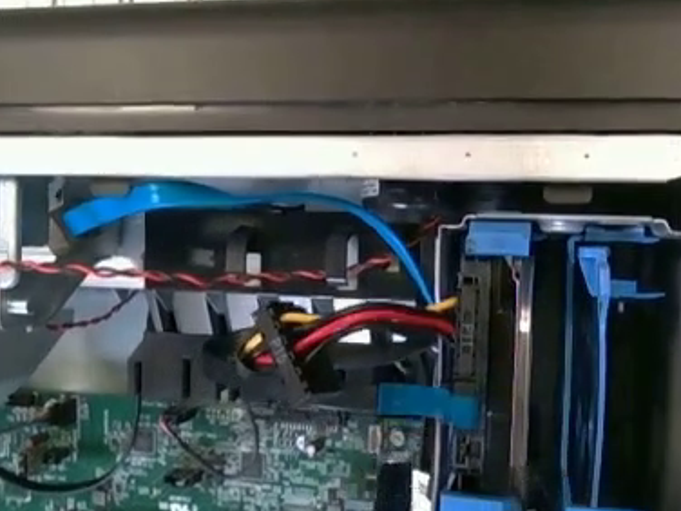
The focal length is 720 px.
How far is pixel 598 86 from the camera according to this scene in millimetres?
164

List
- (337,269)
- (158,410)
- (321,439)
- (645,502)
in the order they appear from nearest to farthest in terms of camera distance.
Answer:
(645,502), (337,269), (321,439), (158,410)

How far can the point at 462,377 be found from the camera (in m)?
0.188

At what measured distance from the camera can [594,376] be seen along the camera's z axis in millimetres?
208

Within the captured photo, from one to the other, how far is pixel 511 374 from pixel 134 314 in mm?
244

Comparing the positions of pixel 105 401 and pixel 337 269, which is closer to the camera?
pixel 337 269

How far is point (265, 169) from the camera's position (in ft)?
0.617

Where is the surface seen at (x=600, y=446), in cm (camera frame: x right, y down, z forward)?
(7.7, 5.7, 20.2)

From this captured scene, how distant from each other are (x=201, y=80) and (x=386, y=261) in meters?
0.090

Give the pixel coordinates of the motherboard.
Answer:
(98, 466)

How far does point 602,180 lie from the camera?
0.166 metres

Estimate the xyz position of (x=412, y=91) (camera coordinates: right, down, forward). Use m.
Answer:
(0.018, -0.040, 0.176)

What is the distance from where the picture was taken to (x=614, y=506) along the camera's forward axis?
0.209 m

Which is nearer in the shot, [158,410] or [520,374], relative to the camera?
[520,374]

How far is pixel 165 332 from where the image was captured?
281 mm

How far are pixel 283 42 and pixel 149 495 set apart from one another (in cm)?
27.0

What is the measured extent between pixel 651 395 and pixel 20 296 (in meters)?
0.196

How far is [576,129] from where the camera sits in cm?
16.7
